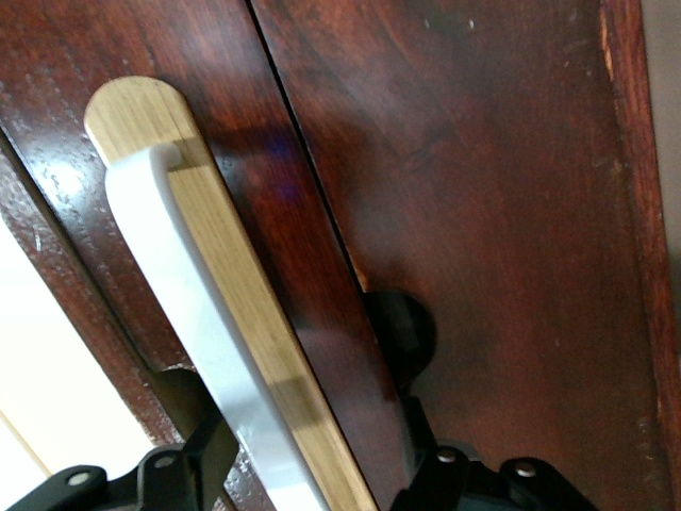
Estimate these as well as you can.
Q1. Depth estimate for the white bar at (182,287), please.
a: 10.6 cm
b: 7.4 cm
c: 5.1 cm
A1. a

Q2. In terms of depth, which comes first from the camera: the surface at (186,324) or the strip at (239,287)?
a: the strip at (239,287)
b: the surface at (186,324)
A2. b

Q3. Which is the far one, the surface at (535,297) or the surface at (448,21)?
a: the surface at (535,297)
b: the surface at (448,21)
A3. a

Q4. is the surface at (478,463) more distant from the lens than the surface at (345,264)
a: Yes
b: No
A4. b

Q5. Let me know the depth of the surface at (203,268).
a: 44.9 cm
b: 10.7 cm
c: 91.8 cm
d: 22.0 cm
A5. b

